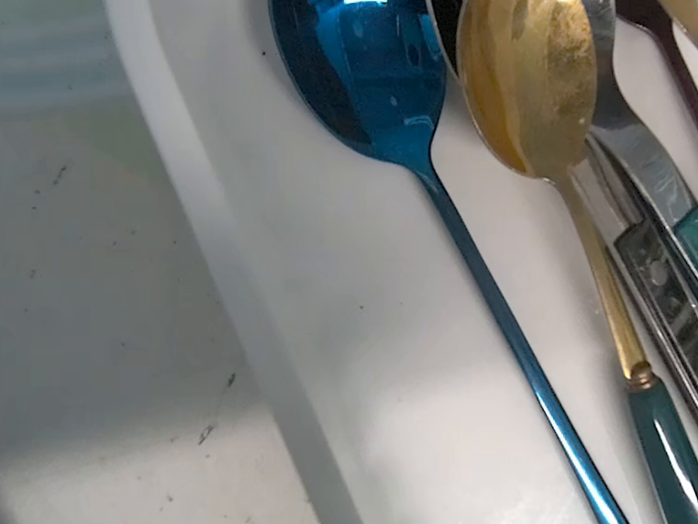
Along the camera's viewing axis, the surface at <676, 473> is 15.3 cm out.
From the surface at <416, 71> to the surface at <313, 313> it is 6.0 cm.
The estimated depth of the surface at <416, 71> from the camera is 13.6 cm.
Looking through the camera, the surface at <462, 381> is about 15.8 cm away.
